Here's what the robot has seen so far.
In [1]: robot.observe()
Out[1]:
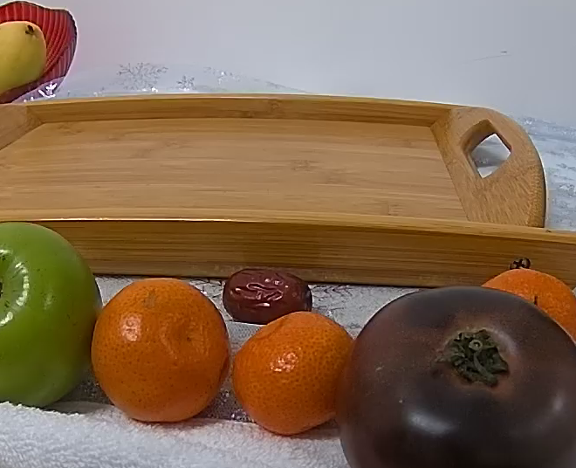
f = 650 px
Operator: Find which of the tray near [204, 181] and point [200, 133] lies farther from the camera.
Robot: Probably point [200, 133].
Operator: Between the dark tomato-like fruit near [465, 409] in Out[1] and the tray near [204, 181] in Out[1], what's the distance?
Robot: About 23.2 centimetres apart.
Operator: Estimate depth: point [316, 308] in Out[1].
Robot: Roughly 23.4 centimetres from the viewpoint.
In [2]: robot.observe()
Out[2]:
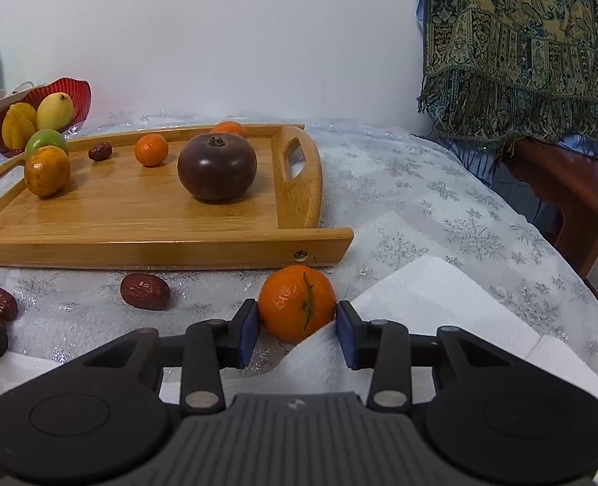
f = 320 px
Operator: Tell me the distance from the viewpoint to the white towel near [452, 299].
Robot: Its depth is about 18.1 centimetres.
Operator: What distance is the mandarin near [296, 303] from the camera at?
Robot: Its depth is about 13.4 centimetres.
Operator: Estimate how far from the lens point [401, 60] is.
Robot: The camera is 60.8 centimetres from point [401, 60].
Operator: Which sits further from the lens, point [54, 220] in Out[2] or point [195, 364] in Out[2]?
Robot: point [54, 220] in Out[2]
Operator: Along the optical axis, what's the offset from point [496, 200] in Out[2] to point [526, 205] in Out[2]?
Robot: The gap is 39.4 centimetres.
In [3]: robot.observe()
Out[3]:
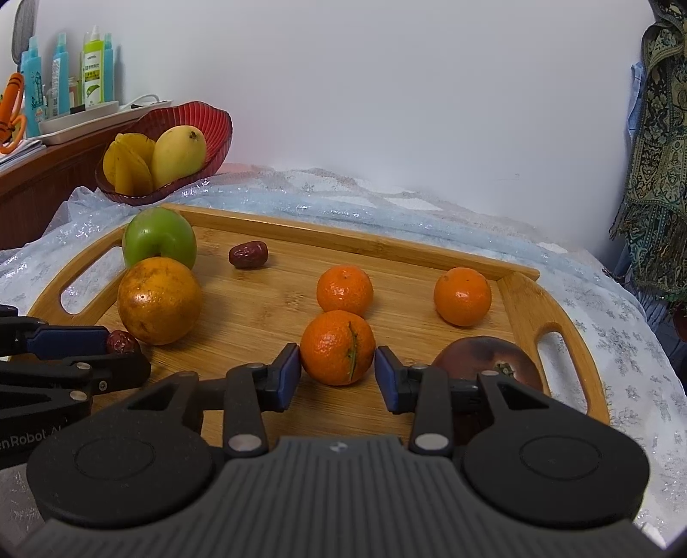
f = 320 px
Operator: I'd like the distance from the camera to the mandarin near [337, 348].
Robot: Its depth is about 13.4 centimetres.
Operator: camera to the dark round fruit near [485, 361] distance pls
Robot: 13.1 centimetres or so.
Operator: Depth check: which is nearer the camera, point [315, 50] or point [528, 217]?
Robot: That would be point [315, 50].
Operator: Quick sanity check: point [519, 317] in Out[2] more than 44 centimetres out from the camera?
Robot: No.
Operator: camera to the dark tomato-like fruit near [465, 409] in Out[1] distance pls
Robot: 13.1 centimetres from the camera.
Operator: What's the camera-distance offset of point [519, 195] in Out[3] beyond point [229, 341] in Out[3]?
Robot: I'd say 32.3 centimetres.
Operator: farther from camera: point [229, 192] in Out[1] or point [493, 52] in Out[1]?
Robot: I think point [493, 52] in Out[1].
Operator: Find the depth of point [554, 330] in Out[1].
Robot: That's 14.6 centimetres.
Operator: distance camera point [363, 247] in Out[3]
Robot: About 27.5 centimetres from the camera.
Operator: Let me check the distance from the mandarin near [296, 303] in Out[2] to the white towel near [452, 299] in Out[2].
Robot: Estimated: 10.7 centimetres.
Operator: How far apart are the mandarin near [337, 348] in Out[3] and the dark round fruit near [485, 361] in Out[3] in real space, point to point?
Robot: The distance is about 6.8 centimetres.
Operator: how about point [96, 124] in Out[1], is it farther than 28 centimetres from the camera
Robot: Yes.
